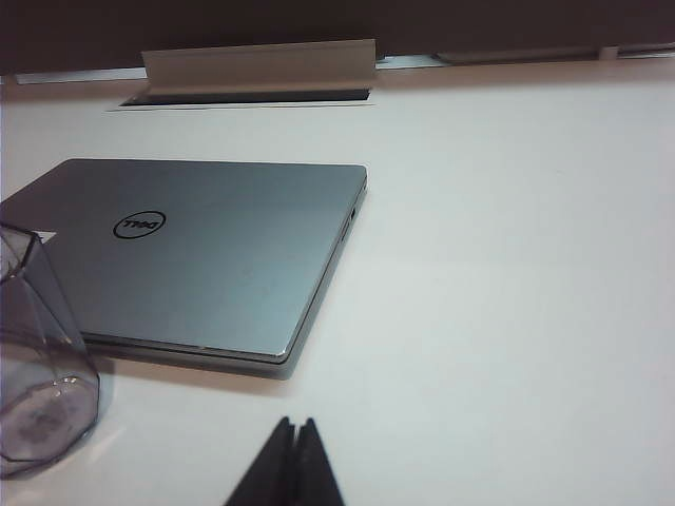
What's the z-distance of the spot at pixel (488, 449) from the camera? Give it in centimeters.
~22.2 cm.
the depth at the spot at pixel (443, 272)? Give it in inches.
~12.9 in.
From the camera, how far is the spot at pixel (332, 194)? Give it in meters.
~0.390 m.
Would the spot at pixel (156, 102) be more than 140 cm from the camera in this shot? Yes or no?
No.
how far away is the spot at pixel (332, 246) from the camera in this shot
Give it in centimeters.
~33.3 cm.
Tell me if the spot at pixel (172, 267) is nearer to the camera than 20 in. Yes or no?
Yes.
